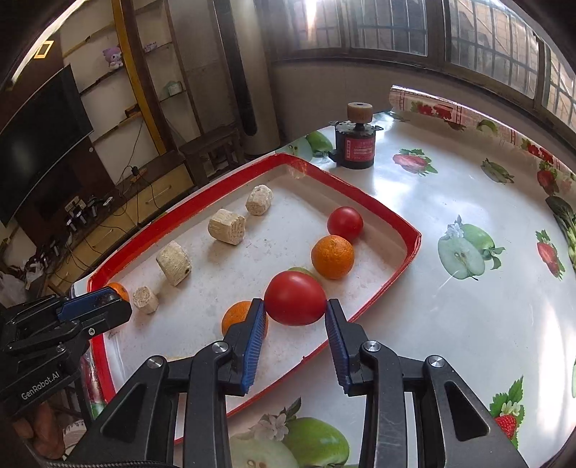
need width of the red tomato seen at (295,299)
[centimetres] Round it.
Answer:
3 centimetres
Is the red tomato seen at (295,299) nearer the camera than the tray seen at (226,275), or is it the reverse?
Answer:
the red tomato
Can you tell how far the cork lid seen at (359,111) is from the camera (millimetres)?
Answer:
231 millimetres
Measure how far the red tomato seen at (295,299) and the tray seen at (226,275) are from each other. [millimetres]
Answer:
106 millimetres
